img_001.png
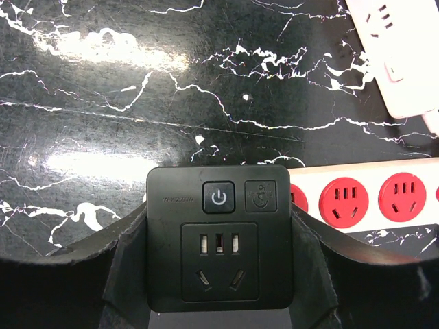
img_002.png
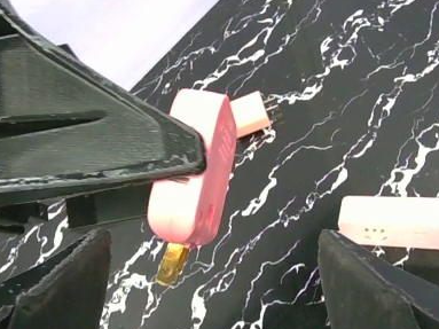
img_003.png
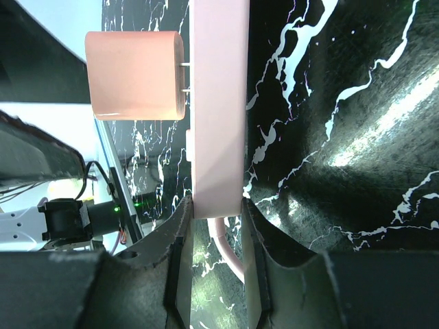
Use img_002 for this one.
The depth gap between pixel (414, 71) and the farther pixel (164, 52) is 8.4 inches.
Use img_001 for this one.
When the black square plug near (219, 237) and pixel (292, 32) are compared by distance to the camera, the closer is the black square plug near (219, 237).
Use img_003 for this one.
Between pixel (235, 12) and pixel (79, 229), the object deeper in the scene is pixel (79, 229).
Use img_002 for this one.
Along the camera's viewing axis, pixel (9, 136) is 5.9 inches out.
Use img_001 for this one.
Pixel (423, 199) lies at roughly 7.6 inches from the camera.
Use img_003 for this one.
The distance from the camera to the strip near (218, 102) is 5.0 inches.
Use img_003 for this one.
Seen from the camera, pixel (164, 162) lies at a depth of 12.1 inches.
